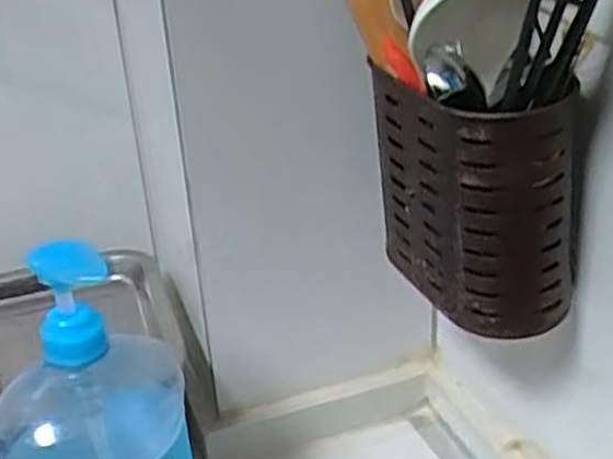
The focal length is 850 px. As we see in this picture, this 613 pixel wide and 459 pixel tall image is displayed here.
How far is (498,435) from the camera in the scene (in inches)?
25.69

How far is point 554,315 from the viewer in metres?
0.496

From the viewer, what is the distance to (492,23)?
43.8 cm

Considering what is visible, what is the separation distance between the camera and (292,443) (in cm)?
70.0

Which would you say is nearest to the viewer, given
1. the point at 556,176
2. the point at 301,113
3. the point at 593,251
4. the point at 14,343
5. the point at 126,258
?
the point at 556,176

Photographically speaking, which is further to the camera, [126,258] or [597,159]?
[126,258]

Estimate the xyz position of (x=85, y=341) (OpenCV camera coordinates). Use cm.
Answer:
(-12.2, 6.2, 46.4)

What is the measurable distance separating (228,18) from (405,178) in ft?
0.846

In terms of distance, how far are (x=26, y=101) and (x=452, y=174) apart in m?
0.364

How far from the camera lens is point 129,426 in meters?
0.496

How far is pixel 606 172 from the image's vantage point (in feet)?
1.592

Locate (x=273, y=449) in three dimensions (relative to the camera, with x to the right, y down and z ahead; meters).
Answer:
(-0.027, 0.181, 0.694)

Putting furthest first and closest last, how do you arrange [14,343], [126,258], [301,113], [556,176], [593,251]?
[301,113], [126,258], [14,343], [593,251], [556,176]

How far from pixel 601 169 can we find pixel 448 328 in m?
0.250

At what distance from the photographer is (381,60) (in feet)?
1.705

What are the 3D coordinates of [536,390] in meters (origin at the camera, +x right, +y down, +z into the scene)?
(0.163, 0.114, 0.603)

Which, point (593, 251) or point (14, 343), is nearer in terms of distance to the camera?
point (593, 251)

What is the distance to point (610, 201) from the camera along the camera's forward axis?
48.7 centimetres

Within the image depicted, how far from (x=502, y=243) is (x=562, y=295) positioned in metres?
0.056

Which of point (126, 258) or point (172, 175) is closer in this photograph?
point (126, 258)

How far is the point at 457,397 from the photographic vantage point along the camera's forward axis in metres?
0.714

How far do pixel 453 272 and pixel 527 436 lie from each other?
0.641 ft

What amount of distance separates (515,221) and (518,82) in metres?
0.077
